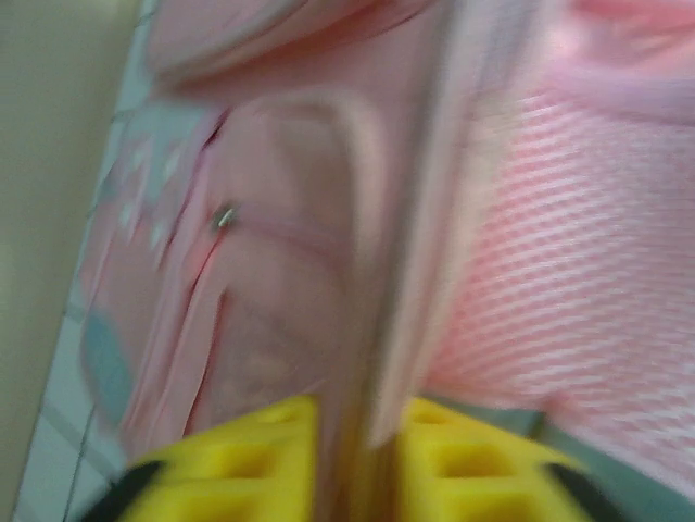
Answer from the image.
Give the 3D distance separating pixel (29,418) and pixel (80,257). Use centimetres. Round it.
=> 18 centimetres
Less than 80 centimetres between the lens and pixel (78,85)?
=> Yes
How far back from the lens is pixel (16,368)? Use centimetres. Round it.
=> 43 centimetres
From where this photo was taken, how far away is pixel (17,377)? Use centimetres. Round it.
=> 43 centimetres
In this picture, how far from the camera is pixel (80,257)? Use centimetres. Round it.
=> 43 centimetres
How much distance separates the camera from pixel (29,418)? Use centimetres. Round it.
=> 44 centimetres
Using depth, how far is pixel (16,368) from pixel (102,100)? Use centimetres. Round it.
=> 29 centimetres
